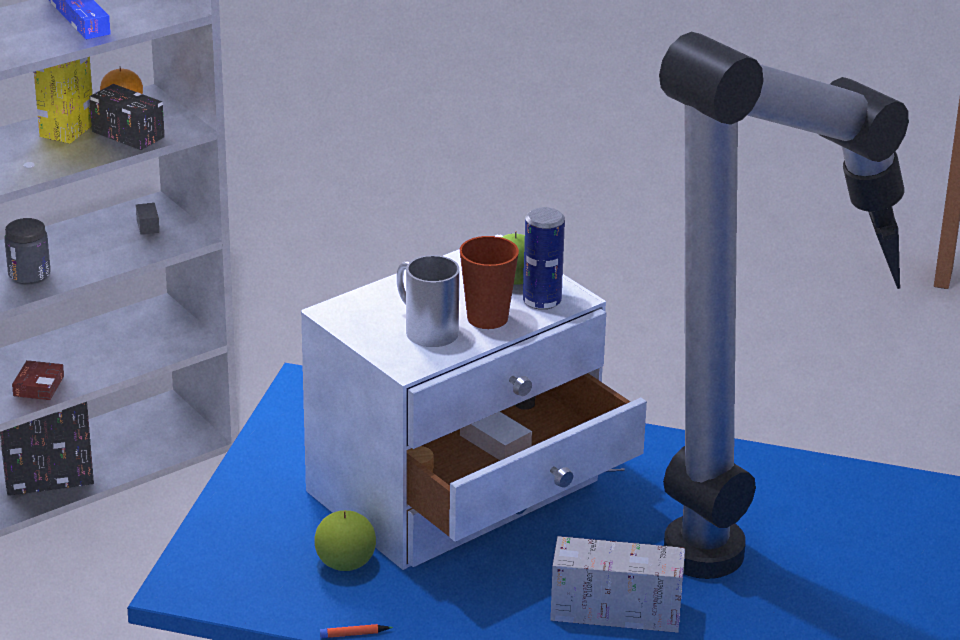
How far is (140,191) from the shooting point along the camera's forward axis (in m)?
5.719

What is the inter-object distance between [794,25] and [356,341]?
3681 millimetres

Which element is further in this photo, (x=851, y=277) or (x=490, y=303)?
(x=851, y=277)

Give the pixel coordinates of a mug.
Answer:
(430, 299)

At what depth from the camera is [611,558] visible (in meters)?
3.101

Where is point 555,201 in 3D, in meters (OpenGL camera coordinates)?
(0.181, 0.284, -5.712)

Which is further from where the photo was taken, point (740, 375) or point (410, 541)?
point (740, 375)

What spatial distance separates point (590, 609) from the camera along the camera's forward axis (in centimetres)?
311.7

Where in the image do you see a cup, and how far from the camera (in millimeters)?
(488, 279), 3133 millimeters

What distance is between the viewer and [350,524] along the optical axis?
125.29 inches

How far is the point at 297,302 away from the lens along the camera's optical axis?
5.299 m

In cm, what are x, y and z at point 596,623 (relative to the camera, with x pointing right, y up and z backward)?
(15.3, -39.9, -312.8)

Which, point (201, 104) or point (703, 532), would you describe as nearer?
point (703, 532)

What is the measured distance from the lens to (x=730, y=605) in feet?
10.398

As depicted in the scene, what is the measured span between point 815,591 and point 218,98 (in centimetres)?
170.4

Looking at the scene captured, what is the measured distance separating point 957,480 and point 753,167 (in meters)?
2.529

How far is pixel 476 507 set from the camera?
310.2 cm

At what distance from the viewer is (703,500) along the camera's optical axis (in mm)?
3153

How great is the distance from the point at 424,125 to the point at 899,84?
1.278m
